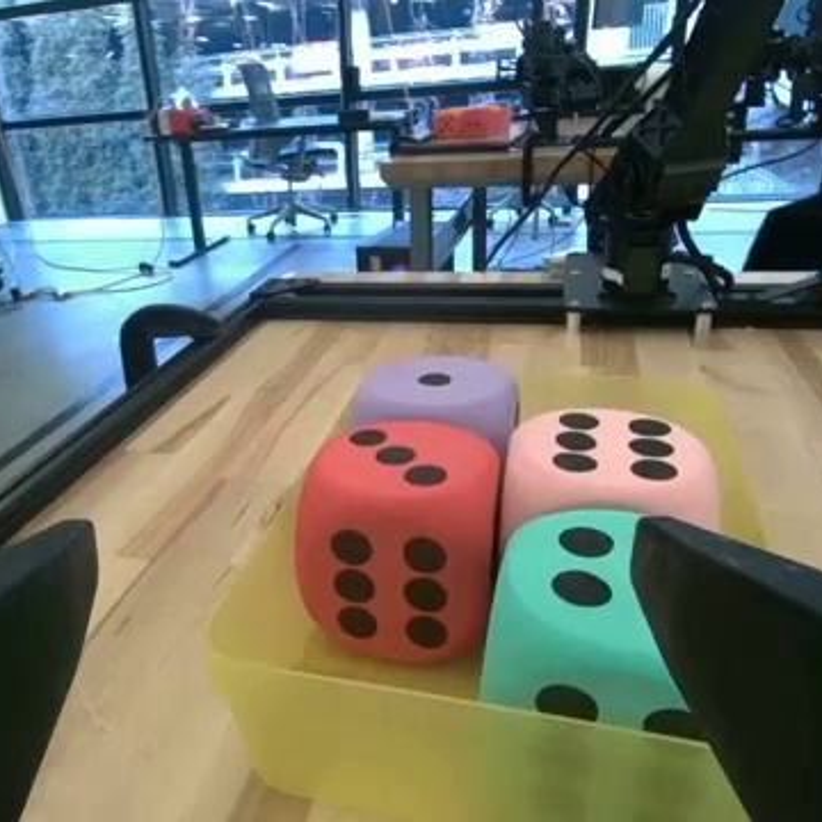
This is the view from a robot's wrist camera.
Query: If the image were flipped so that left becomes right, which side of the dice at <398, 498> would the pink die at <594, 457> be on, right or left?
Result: Left.
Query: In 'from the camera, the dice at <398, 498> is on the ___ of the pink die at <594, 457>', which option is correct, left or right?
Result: Left.
